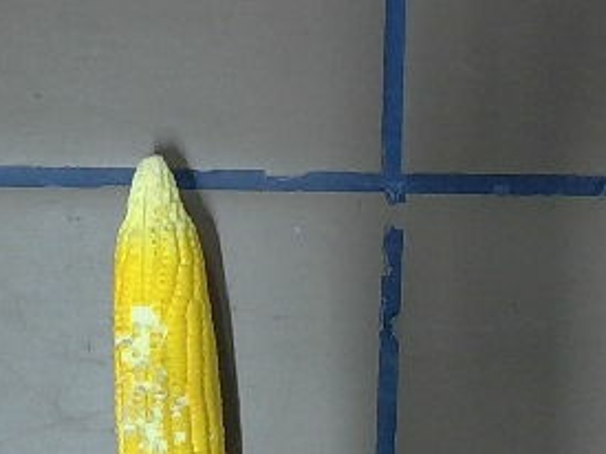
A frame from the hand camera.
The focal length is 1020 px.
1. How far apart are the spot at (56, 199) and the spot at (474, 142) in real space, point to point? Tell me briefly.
207 mm
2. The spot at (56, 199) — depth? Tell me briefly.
I'd say 501 mm.
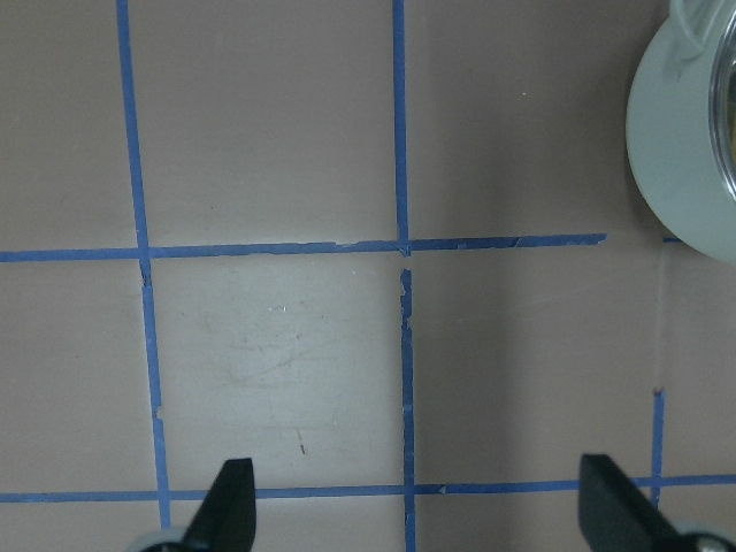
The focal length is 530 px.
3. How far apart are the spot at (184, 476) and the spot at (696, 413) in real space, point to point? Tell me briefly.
497 mm
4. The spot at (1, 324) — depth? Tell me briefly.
I'd say 497 mm.
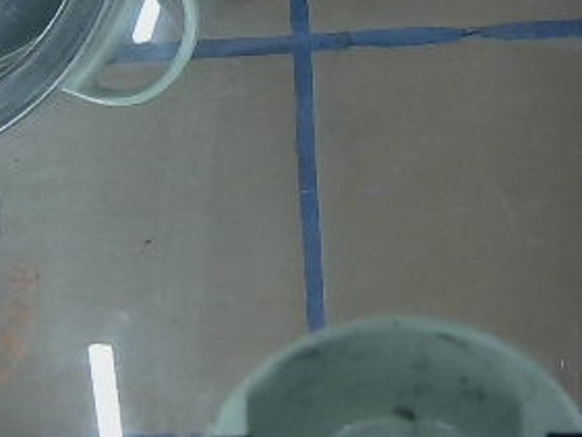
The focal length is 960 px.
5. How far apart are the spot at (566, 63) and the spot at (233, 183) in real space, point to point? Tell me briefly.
195 mm
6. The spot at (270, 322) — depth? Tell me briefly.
I'd say 570 mm.
